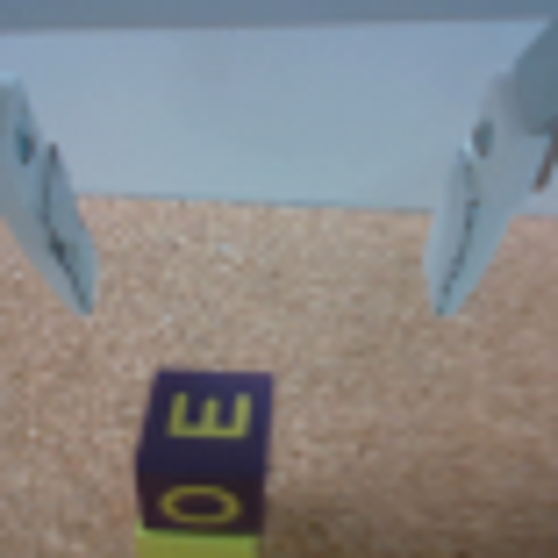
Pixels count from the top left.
The distance between the lens and the stacked blocks at [211, 468] is 198 millimeters.
Comparing pixel [461, 540] and pixel [504, 268], the more distant object is pixel [504, 268].
Of the cork floor at [339, 332] and pixel [368, 182], the one sitting further away is pixel [368, 182].
